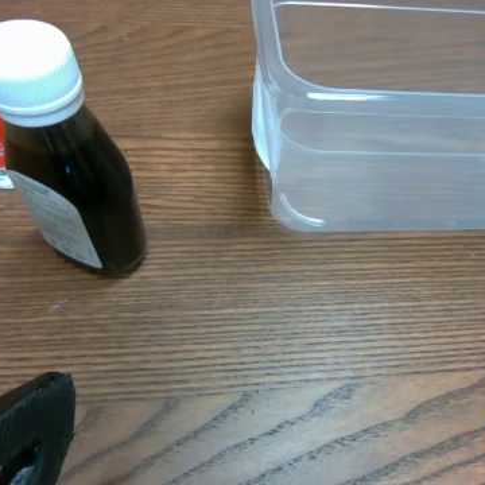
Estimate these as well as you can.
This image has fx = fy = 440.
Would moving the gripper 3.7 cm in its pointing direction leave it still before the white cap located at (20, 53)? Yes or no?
yes

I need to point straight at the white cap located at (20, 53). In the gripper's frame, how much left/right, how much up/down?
3.1 in to the left / 2.6 in up

